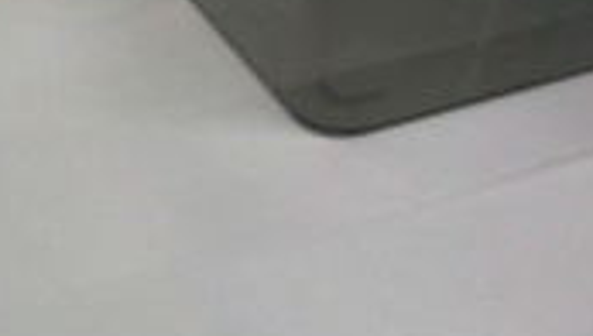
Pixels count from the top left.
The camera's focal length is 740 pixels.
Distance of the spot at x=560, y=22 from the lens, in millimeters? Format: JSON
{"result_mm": 293}
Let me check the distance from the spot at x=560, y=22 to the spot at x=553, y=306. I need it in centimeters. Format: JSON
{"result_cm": 12.0}
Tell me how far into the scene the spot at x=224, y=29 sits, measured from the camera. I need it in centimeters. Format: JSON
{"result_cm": 32.3}
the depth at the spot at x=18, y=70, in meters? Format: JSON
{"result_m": 0.304}
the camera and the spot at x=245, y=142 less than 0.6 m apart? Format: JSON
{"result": true}
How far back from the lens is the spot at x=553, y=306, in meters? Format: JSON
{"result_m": 0.224}
